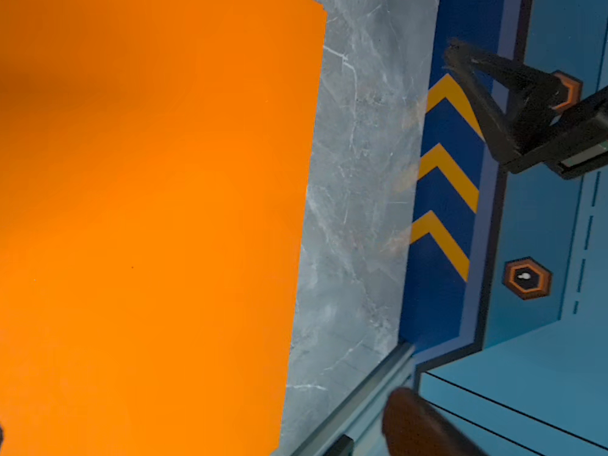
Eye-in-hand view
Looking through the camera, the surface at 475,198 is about 585 millimeters away.
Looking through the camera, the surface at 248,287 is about 261 millimeters away.
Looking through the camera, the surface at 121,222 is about 165 millimeters away.
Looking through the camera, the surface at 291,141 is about 274 millimeters away.
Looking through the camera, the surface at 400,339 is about 647 millimeters away.
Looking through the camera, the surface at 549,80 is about 328 millimeters away.
